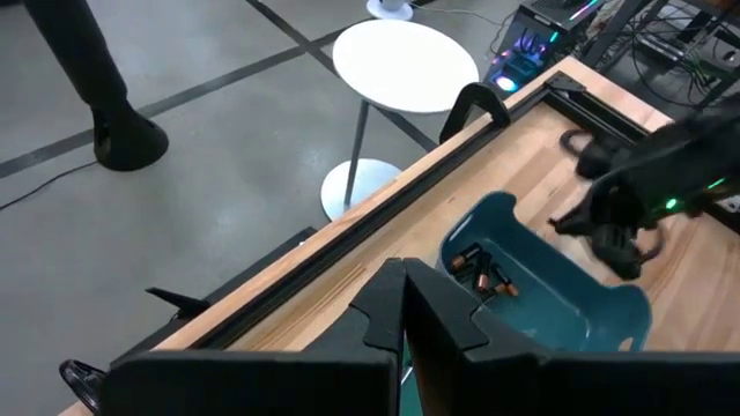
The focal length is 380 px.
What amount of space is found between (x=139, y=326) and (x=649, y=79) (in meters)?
3.07

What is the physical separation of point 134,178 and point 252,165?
441 millimetres

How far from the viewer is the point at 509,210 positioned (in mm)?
445

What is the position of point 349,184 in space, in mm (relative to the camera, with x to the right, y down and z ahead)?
(-85, -100, 1391)

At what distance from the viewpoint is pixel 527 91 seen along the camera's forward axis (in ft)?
2.18

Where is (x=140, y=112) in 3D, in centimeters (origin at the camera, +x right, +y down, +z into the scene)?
(-102.2, -43.5, 163.4)

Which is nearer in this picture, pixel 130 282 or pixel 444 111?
pixel 444 111

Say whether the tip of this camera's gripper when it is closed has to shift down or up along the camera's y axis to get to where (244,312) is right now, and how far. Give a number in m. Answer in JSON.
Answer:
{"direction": "down", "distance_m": 0.083}

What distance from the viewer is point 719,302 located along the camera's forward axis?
0.49 metres

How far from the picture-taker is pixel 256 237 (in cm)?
139.4

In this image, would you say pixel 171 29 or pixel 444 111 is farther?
pixel 171 29

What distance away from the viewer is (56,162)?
140.6cm

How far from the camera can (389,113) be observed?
186.3 cm

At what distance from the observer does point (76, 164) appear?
141.8 cm

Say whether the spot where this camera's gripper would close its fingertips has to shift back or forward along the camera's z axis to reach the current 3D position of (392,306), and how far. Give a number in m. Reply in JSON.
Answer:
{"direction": "back", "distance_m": 0.036}

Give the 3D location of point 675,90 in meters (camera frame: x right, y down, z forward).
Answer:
(1.942, -0.773, 2.372)

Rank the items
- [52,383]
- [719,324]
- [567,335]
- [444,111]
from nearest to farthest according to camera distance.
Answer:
1. [567,335]
2. [719,324]
3. [444,111]
4. [52,383]

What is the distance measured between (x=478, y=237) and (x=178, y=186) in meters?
1.33

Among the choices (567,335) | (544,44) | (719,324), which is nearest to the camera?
(567,335)

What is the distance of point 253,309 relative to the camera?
0.38m

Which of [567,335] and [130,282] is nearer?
[567,335]

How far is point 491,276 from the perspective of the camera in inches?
17.88

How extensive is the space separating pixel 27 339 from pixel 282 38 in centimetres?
176.2

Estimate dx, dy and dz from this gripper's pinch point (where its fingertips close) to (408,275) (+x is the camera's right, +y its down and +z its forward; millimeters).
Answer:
(-1, -3, -17)

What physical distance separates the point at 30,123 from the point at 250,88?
0.88m

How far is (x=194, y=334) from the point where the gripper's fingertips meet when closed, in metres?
0.32

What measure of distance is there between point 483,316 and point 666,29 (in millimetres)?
3312
